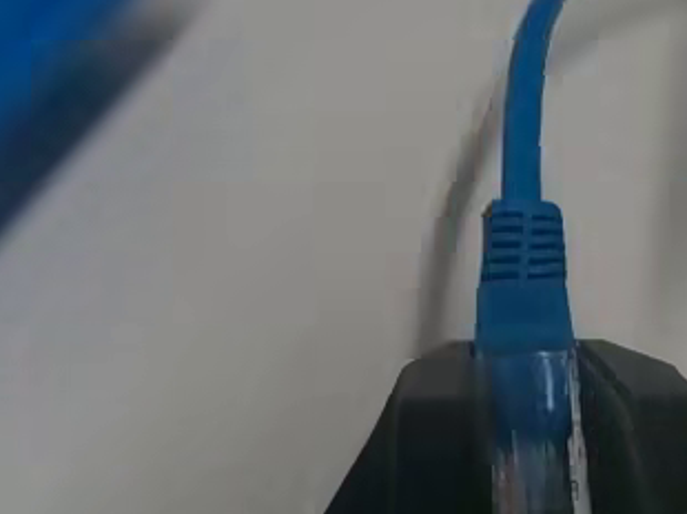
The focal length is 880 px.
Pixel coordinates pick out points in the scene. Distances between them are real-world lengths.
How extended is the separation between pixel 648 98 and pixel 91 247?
4.24 inches

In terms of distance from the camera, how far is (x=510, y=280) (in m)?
0.096

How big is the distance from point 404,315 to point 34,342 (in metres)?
0.057

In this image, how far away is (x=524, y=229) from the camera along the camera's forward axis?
0.329 ft

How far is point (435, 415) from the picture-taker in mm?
78

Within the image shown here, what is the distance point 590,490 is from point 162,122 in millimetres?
111

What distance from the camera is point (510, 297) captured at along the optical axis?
0.094 meters

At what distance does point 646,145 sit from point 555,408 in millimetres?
91

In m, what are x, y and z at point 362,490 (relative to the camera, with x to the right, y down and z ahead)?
(0.002, 0.019, 0.070)

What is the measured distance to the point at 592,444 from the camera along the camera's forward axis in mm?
82

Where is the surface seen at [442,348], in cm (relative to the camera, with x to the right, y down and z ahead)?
(1.1, 1.0, 9.4)

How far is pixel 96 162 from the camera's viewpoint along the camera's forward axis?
0.524 feet

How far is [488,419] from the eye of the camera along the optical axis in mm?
80

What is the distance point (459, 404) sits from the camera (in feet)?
0.263

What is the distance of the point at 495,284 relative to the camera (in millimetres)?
95

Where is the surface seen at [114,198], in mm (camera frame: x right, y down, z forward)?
(-38, -10, 155)
